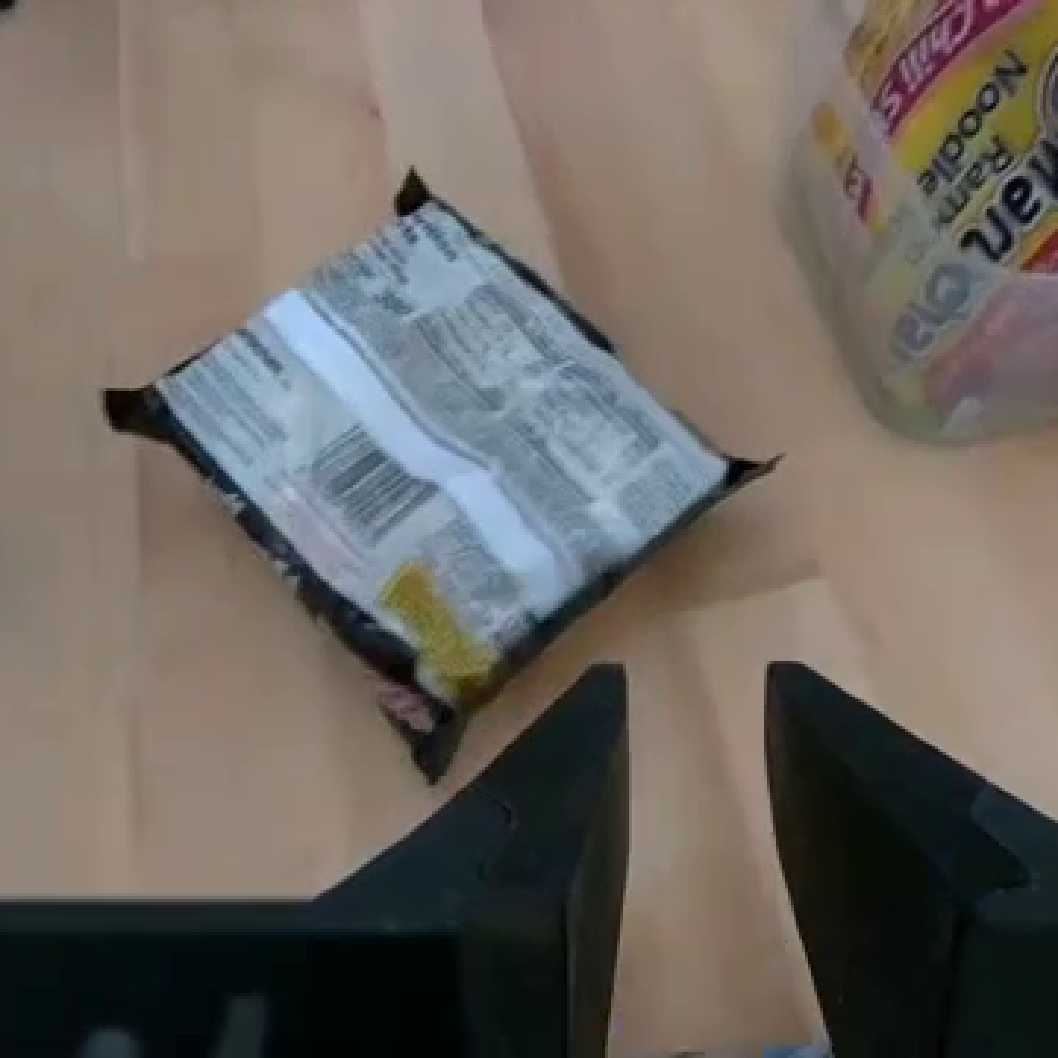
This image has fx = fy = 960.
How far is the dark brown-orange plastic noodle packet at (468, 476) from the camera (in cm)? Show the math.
Actual size ≈ 11.3 cm
Edge pixels: (296, 289), (588, 607)
Size in pixels = √((588 - 296)² + (607 - 289)²) = 432 px
Depth = focal length × actual size / size in pixels = 960 × 11.3 / 432 = 25.1 cm
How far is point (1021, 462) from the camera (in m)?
0.28
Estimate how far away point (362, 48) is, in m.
0.36
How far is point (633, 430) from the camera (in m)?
0.24
